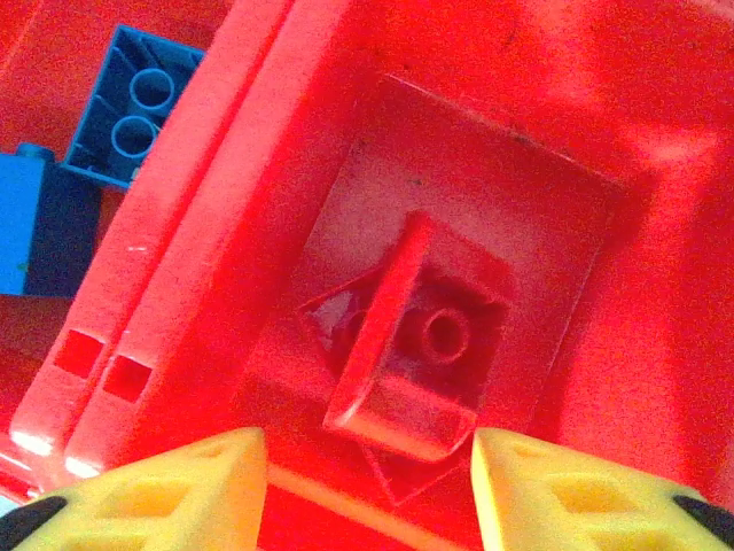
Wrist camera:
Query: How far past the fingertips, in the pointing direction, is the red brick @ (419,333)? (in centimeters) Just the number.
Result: 3.0
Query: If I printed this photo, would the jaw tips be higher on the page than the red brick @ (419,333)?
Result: no
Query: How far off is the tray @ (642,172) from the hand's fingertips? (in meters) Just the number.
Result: 0.131
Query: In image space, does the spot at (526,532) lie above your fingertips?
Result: no
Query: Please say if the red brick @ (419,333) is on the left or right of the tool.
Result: right
